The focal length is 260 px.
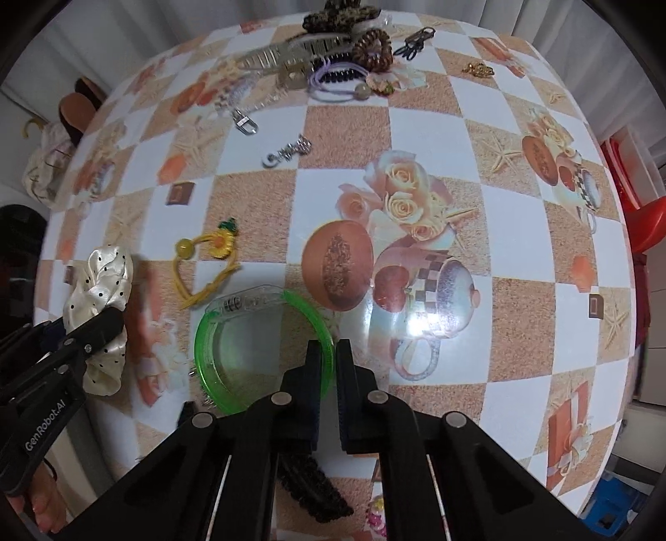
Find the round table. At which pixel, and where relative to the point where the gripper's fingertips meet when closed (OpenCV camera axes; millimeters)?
(520, 374), offset (127, 23, -5)

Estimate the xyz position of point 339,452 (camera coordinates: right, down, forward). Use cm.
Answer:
(0.8, 10.2, 13.1)

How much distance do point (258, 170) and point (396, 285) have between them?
12.1 cm

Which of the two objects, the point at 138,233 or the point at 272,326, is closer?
the point at 272,326

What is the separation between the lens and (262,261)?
0.500 feet

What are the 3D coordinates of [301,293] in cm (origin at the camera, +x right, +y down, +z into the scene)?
(-1.4, 0.6, 14.7)

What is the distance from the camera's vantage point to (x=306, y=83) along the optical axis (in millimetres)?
174

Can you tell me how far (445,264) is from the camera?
14.1 centimetres

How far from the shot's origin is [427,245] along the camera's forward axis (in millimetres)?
144

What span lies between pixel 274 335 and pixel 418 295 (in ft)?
0.284

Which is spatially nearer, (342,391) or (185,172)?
(342,391)

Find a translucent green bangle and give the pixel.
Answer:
(266, 350)

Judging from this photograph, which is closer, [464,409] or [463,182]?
[464,409]

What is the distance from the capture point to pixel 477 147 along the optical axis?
5.90 inches

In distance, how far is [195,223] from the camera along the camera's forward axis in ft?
0.532

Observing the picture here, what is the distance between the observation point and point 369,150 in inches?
6.18

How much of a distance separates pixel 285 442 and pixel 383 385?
0.088 metres

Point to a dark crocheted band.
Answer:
(308, 487)

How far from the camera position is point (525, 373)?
0.124 meters

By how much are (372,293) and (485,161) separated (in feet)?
0.439

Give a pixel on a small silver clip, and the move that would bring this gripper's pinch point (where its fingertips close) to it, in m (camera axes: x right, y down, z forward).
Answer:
(289, 152), offset (-0.027, -0.130, 0.034)
